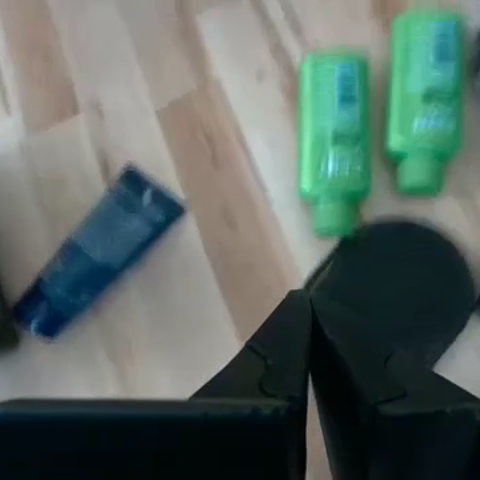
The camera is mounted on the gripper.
> Compared with the spot now at the image centre, does the green bottle seen at (334, 122) slip out of the picture earlier or later when the camera turns right?
Later.
> If the robot shifts sideways to the camera's right, does it go away from or toward the green bottle seen at (334, 122)?
Toward.
